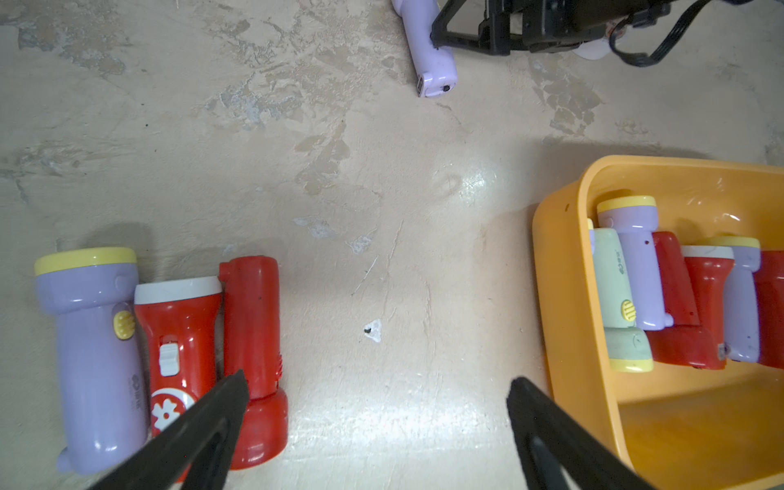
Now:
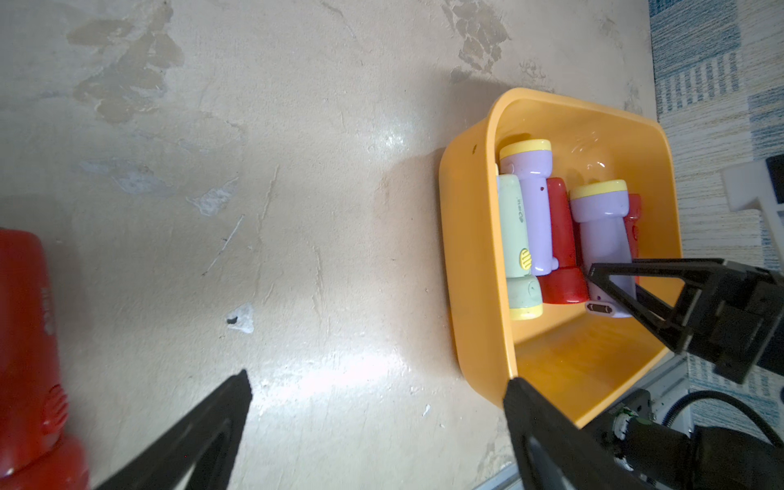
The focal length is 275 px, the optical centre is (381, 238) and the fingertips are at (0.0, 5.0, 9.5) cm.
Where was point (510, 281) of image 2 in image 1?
[609, 330]
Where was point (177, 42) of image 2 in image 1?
[347, 143]
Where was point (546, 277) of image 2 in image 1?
[658, 333]
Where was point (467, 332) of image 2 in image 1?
[564, 376]
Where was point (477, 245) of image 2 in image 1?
[571, 291]
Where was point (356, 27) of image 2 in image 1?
[460, 116]
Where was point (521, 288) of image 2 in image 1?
[624, 339]
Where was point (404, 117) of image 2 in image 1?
[500, 180]
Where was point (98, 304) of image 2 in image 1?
[295, 306]
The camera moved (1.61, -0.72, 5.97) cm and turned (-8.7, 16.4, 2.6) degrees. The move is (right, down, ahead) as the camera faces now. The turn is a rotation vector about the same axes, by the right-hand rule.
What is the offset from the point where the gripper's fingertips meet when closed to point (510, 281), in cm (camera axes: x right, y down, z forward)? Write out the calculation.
Same point in image 1: (609, 330)
Lens distortion: small, but non-square pixels can throw off triangulation
Depth by eye ≈ 23.9 cm
Right of the camera ≈ 11.3 cm
Down from the camera ≈ 3.5 cm
Offset = (right, down, depth) - fingertips = (11.3, 3.5, 23.9) - (0.0, 5.0, 9.5) = (11.3, -1.5, 14.4) cm
Would the fingertips close on that exact spot? no
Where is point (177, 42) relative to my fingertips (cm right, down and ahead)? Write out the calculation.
Same point in image 1: (347, 143)
Lens distortion: small
With the camera's turn undone = (347, 143) rotated by (8.7, -16.4, -2.6) degrees = (250, 86)
Parallax in x = 250 - 177 = 73 px
Pixels from centre = 250 - 381 = -131 px
Depth = (focal length * move right - pixels from centre * move ahead) / parallax = (275 * 1.61 - (-131) * 5.97) / 73 = (442.75 - (-782.07)) / 73 = 1224.82 / 73 = 16.8 cm
Right of the camera ≈ -12.5 cm
Down from the camera ≈ -11.3 cm
Offset = (right, down, depth) - fingertips = (-12.5, -11.3, 16.8) - (0.0, 5.0, 9.5) = (-12.5, -16.3, 7.3) cm
Would the fingertips close on that exact spot? no
